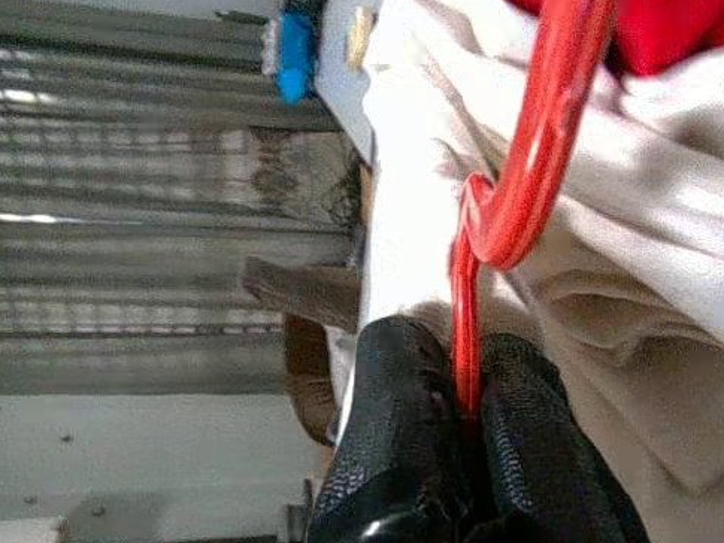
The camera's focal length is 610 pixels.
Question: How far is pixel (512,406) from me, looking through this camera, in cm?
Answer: It's 6.9 centimeters away.

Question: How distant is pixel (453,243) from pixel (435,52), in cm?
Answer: Roughly 8.3 centimeters.

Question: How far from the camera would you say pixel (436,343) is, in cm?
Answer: It's 8.5 centimeters away.

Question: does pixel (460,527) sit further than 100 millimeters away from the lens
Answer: No.

